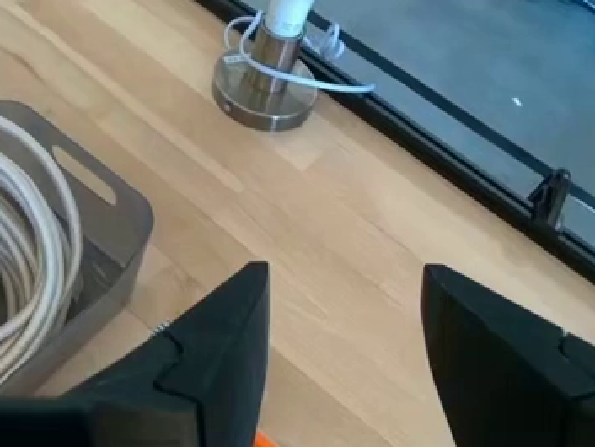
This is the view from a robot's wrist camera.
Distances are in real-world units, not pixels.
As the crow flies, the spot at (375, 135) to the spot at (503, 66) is 1939mm.
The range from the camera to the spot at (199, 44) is 532mm.
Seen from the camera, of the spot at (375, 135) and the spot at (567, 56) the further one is the spot at (567, 56).
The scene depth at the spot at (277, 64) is 468mm.
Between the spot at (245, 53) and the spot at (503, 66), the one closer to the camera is the spot at (245, 53).
